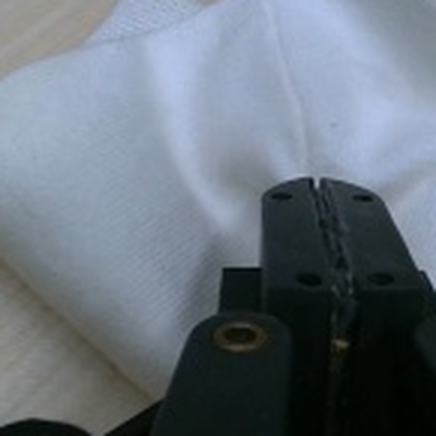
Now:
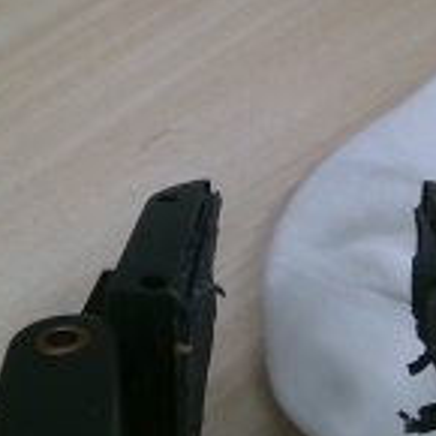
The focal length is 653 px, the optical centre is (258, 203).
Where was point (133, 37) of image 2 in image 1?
out of view
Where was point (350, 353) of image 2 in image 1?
out of view
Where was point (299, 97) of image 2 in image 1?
out of view
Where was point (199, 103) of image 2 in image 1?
out of view
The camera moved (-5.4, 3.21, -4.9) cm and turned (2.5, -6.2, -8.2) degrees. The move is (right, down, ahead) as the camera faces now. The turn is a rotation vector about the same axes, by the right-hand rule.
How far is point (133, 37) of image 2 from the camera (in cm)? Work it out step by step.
Match in image 1: out of view, so can't triangulate
Depth by eye ≈ 16.7 cm
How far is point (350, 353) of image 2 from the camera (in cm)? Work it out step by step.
Match in image 1: out of view, so can't triangulate
Depth by eye ≈ 12.3 cm
